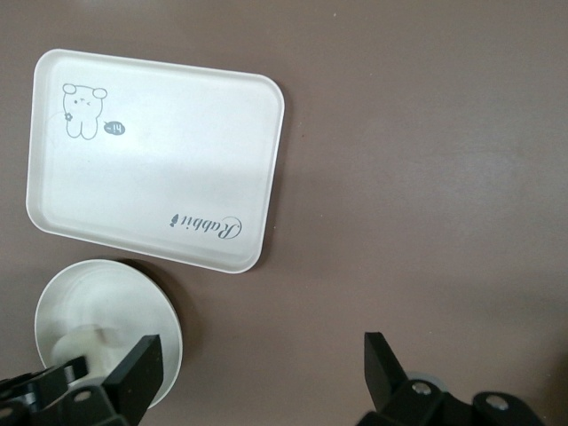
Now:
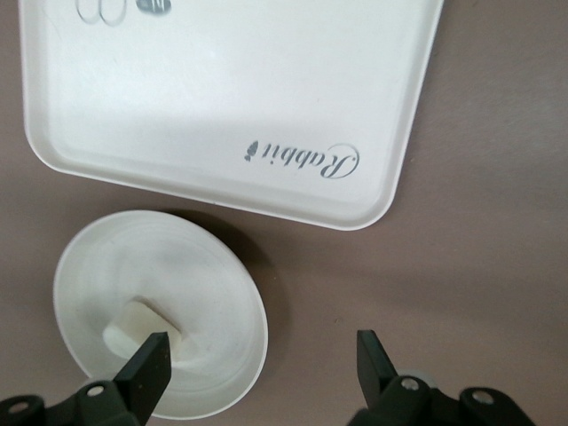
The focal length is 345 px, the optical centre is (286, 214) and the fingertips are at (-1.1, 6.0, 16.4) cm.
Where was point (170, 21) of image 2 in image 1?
[124, 139]
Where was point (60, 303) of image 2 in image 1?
[38, 323]
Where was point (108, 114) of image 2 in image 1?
[82, 194]
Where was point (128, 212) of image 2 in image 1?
[91, 260]
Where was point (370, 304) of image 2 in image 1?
[255, 326]
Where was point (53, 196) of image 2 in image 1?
[41, 249]
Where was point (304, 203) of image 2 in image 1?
[208, 255]
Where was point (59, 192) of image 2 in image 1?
[45, 246]
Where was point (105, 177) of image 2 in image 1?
[77, 237]
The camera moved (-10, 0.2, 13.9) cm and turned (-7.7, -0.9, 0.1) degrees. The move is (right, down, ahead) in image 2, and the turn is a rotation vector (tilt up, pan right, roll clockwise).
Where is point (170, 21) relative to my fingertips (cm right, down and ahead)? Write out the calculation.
In image 1: (124, 139)
Lens distortion: small
With the camera's turn undone = (124, 139) rotated by (7.7, 0.9, -0.1) degrees = (124, 90)
Parallax in y = 90 − 21 = 69 px
Pixels from centre = 90 − 214 = -124 px
Depth = (focal length × move down − pixels from centre × move ahead) / parallax = (345 × 0.2 − (-124) × 13.9) / 69 = (69 − (-1723.6)) / 69 = 1792.6 / 69 = 26.0 cm
Right of the camera ≈ -8.8 cm
Down from the camera ≈ -14.8 cm
Offset = (right, down, depth) − fingertips = (-8.8, -14.8, 26.0) − (-1.1, 6.0, 16.4) = (-7.7, -20.8, 9.6) cm
Would the fingertips close on that exact spot? no
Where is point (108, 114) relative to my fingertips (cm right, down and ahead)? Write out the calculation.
In image 1: (82, 194)
Lens distortion: small
With the camera's turn undone = (82, 194) rotated by (7.7, 0.9, -0.1) degrees = (86, 148)
Parallax in y = 148 − 114 = 34 px
Pixels from centre = 148 − 214 = -66 px
Depth = (focal length × move down − pixels from centre × move ahead) / parallax = (345 × 0.2 − (-66) × 13.9) / 34 = (69 − (-917.4)) / 34 = 986.4 / 34 = 29.0 cm
Right of the camera ≈ -15.1 cm
Down from the camera ≈ -8.5 cm
Offset = (right, down, depth) − fingertips = (-15.1, -8.5, 29.0) − (-1.1, 6.0, 16.4) = (-14.0, -14.5, 12.6) cm
Would the fingertips close on that exact spot? no
